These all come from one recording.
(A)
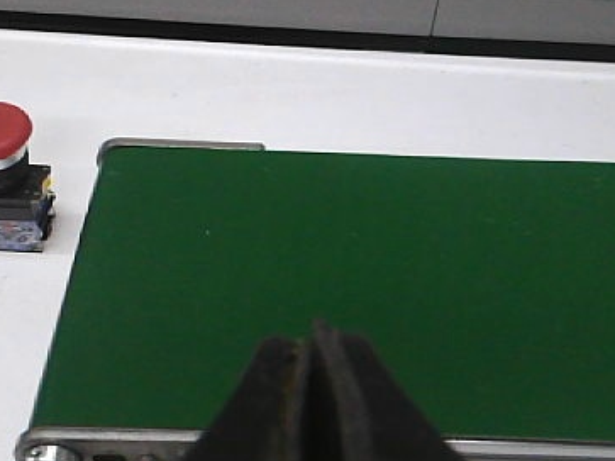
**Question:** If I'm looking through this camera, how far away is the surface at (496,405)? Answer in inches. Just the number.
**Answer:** 12.3

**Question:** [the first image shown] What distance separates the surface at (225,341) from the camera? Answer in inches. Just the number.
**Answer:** 12.9

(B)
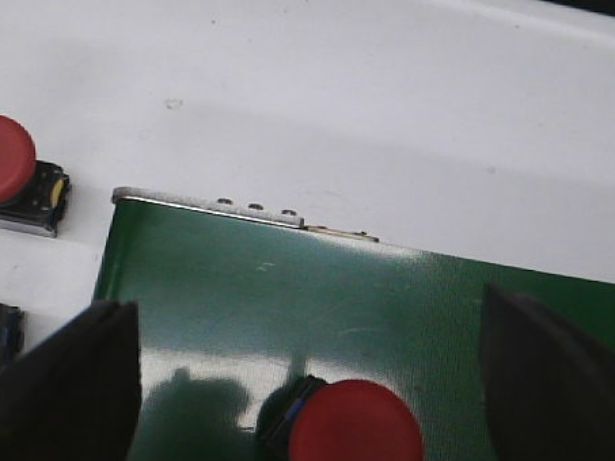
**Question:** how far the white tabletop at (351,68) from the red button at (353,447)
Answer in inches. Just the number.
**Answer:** 9.7

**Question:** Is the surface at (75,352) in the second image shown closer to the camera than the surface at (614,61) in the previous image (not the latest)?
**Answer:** yes

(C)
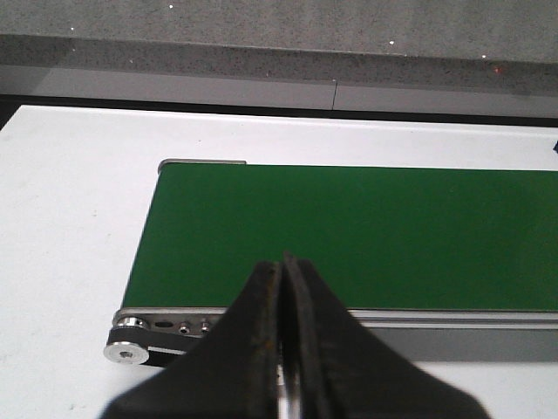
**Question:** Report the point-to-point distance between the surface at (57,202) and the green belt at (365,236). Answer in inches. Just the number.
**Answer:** 12.3

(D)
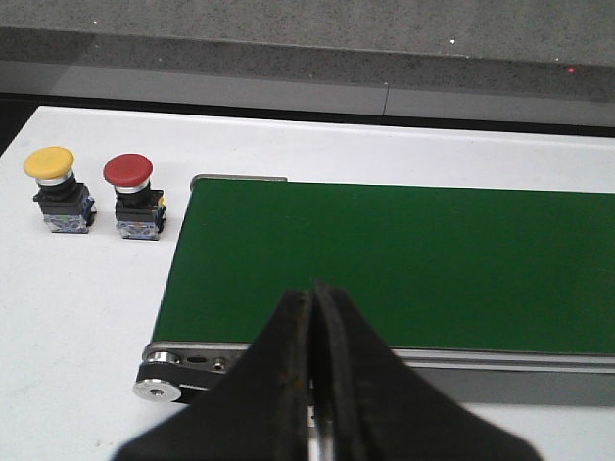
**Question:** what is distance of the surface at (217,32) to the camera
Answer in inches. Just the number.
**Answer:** 20.3

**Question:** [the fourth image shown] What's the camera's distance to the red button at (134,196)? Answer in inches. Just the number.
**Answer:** 16.0

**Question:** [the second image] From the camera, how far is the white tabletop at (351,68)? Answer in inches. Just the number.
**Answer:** 14.8

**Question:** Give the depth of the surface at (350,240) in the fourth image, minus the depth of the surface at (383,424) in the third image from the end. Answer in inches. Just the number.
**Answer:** 7.2

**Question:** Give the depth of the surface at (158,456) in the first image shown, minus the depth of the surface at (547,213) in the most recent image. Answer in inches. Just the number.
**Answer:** -3.4

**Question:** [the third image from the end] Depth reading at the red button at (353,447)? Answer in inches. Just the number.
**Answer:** 7.0

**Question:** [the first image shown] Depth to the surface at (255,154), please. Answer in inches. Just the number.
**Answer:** 15.7

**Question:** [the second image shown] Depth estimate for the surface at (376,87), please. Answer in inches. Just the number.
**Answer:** 14.7

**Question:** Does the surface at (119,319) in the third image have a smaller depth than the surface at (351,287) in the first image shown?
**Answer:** yes

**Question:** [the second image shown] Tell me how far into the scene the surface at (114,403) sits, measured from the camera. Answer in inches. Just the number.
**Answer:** 4.1

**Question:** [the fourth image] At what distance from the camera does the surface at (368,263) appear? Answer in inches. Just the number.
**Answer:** 13.7

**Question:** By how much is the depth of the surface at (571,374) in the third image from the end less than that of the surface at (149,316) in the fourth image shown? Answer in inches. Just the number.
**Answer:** 11.7

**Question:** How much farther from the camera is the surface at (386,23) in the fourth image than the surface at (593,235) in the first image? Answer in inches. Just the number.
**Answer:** 6.8

